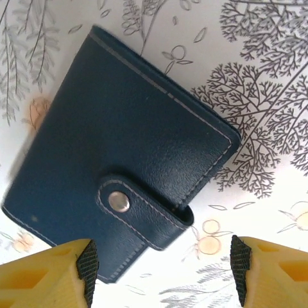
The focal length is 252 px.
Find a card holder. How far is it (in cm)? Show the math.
Location: (121, 142)
Endpoints: (46, 117), (193, 217)
Span in the image = sqrt((193 - 46)^2 + (217 - 117)^2) = 178 px
Actual span ≈ 8.0 cm
Distance from the camera = focal length * actual span / span in the image = 252 * 8.0 / 178 = 11.3 cm
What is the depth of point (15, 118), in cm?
13.1
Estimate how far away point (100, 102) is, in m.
0.10
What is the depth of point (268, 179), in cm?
11.1
